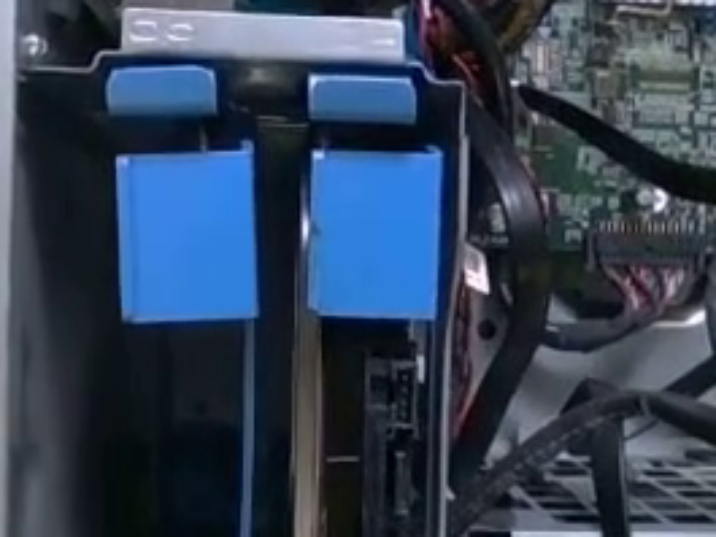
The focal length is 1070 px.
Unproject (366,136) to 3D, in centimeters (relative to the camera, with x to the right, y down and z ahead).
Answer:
(0.1, -2.1, 17.0)

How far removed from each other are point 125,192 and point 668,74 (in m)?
0.198

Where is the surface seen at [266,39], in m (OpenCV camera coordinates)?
(-0.014, -0.035, 0.165)

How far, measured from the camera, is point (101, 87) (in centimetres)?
16.6

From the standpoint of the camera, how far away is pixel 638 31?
0.308 metres

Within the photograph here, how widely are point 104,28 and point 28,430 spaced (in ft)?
0.233

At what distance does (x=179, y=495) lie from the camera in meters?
0.304

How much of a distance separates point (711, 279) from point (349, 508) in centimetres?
17.6

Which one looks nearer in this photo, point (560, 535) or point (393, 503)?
point (393, 503)

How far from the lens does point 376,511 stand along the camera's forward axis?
0.567 feet

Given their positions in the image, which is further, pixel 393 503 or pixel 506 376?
pixel 506 376

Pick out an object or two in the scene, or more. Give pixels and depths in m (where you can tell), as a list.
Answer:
- black wire [671, 411]
- disk [376, 230]: 0.167 m

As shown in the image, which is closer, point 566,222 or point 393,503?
point 393,503

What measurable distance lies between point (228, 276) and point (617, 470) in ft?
0.366

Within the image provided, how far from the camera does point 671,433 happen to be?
0.319 metres

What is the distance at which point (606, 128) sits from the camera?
0.986 ft

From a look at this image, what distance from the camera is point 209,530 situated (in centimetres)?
29.5

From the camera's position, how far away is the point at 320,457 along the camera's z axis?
173 mm
